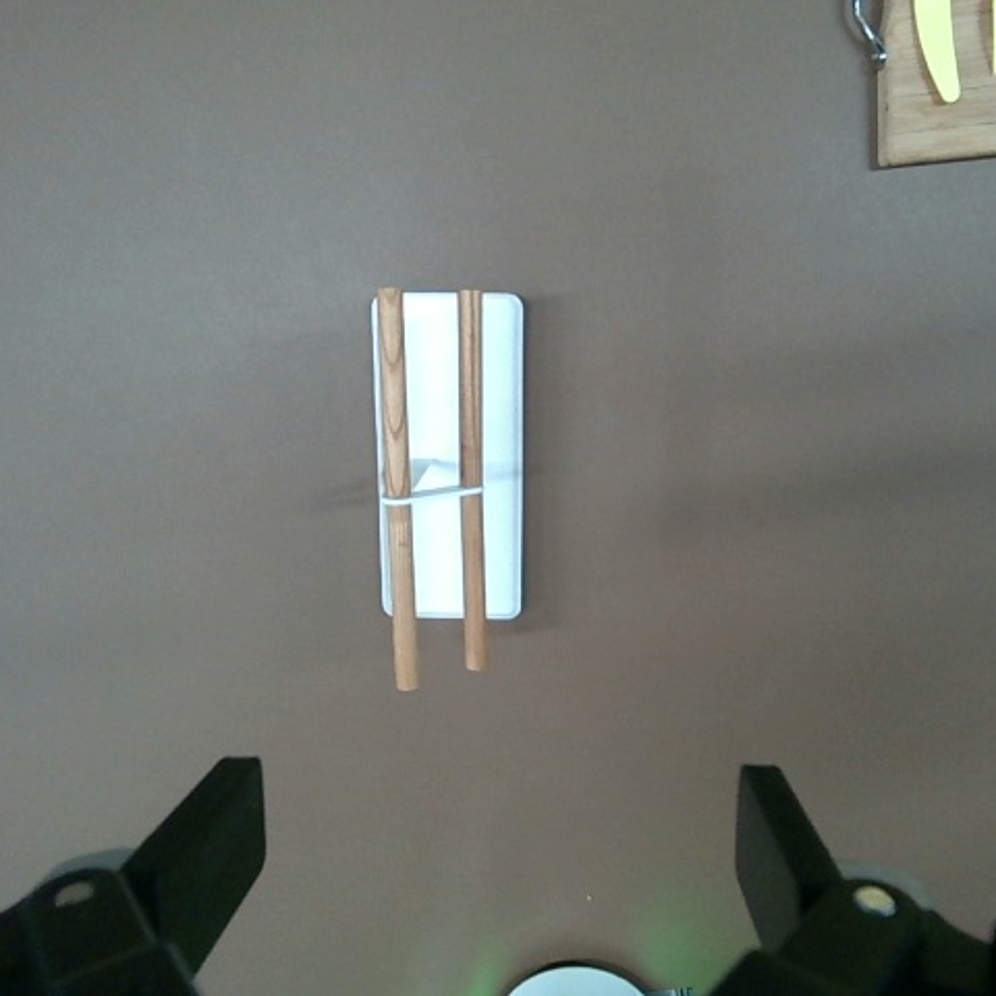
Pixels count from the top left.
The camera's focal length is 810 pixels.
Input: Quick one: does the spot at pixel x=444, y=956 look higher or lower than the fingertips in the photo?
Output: The spot at pixel x=444, y=956 is lower in the photo.
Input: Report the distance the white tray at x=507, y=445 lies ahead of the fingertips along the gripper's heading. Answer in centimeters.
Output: Close to 42.7 cm.
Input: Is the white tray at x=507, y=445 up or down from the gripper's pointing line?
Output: It's up in the gripper's frame.
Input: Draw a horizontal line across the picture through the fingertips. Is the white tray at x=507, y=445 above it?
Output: Yes.
